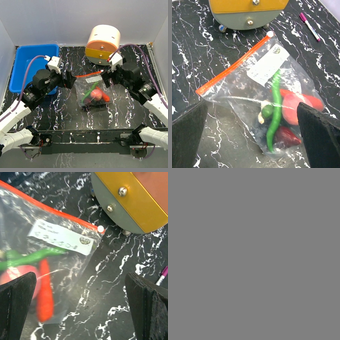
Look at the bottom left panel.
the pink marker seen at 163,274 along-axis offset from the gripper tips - 17.1 centimeters.
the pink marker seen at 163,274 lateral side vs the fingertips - Right.
